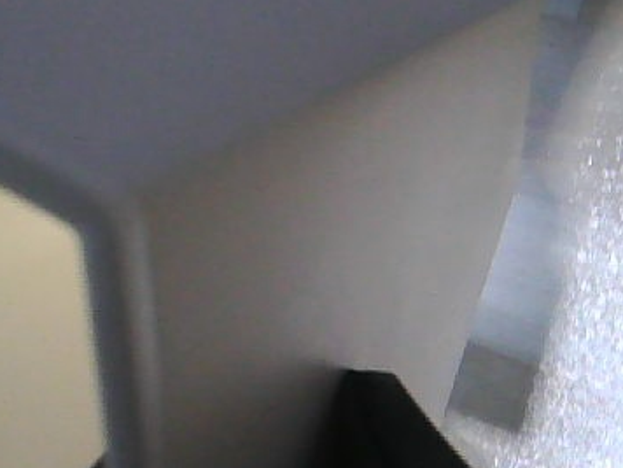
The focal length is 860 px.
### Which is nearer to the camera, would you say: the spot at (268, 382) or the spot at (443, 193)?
The spot at (268, 382).

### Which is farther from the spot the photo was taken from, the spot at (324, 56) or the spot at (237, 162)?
The spot at (324, 56).

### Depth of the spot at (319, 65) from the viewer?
8.2 centimetres.

